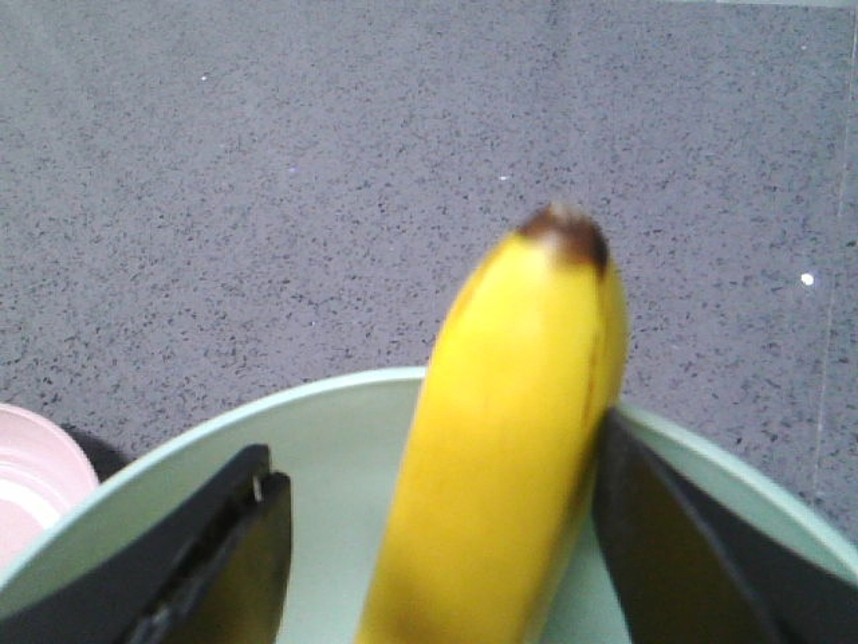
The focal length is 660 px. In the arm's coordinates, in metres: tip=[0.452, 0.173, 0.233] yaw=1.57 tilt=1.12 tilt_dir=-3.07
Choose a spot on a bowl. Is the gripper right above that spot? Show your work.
Bowl: pixel (335, 432)
Going straight down, the gripper lands at: (443, 494)
Gap right in the image ≈ -0.029 m
Gap up in the image ≈ 0.031 m
Image right, in the arm's axes = (cos(yaw), sin(yaw)) = (cos(1.57), sin(1.57)) = (0.001, 1.000)
Image up, in the arm's axes = (-sin(yaw), cos(yaw)) = (-1.000, 0.001)
Move = gap right × image right + gap up × image up = -0.029 × (0.001, 1.000) + 0.031 × (-1.000, 0.001) = (-0.031, -0.029) m
Target = tip + move = (0.452, 0.173) + (-0.031, -0.029) = (0.421, 0.144) m
Length of the move = √((-0.031)² + (-0.029)²) = 0.042 m
Lined up (within 0.02 m)? 0.042 ≥ 0.02, so no
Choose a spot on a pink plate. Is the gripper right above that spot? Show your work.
Pink plate: pixel (46, 472)
Going straight down, the gripper lands at: (443, 494)
Gap right in the image ≈ -0.164 m
Gap up in the image ≈ 0.071 m
Image right, in the arm's axes = (cos(yaw), sin(yaw)) = (cos(1.57), sin(1.57)) = (0.001, 1.000)
Image up, in the arm's axes = (-sin(yaw), cos(yaw)) = (-1.000, 0.001)
Move = gap right × image right + gap up × image up = -0.164 × (0.001, 1.000) + 0.071 × (-1.000, 0.001) = (-0.071, -0.164) m
Target = tip + move = (0.452, 0.173) + (-0.071, -0.164) = (0.381, 0.009) m
Length of the move = √((-0.071)² + (-0.164)²) = 0.179 m
Lined up (within 0.02 m)? 0.179 ≥ 0.02, so no
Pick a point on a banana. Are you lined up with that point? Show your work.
Banana: pixel (523, 381)
Going straight down, the gripper lands at: (443, 494)
Gap right in the image ≈ 0.016 m
Gap up in the image ≈ 0.012 m
Image right, in the arm's axes = (cos(yaw), sin(yaw)) = (cos(1.57), sin(1.57)) = (0.001, 1.000)
Image up, in the arm's axes = (-sin(yaw), cos(yaw)) = (-1.000, 0.001)
Move = gap right × image right + gap up × image up = 0.016 × (0.001, 1.000) + 0.012 × (-1.000, 0.001) = (-0.012, 0.016) m
Target = tip + move = (0.452, 0.173) + (-0.012, 0.016) = (0.440, 0.189) m
Length of the move = √((-0.012)² + 0.016²) = 0.02000 m
Lined up (within 0.02 m)? 0.02000 ≥ 0.02, so no
